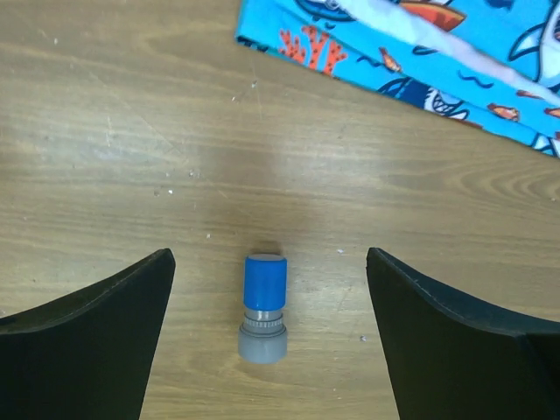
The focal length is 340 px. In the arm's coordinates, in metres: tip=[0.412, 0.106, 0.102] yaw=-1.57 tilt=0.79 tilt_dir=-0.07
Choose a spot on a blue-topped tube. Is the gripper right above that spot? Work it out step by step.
Blue-topped tube: pixel (263, 332)
Where the gripper would land: (265, 230)
Gap right in the picture ≈ -0.002 m
Gap up in the picture ≈ -0.060 m
Picture right, in the arm's axes = (cos(yaw), sin(yaw)) = (cos(-1.57), sin(-1.57)) = (0.001, -1.000)
Picture up, in the arm's axes = (-sin(yaw), cos(yaw)) = (1.000, 0.001)
Move = gap right · picture right + gap up · picture up = -0.002 · (0.001, -1.000) + (-0.060) · (1.000, 0.001) = (-0.060, 0.002) m
New position = tip + move = (0.412, 0.106) + (-0.060, 0.002) = (0.352, 0.108) m
Length of the move = √((-0.060)² + 0.002²) = 0.060 m
Lined up (within 0.02 m)? 0.060 ≥ 0.02, so no
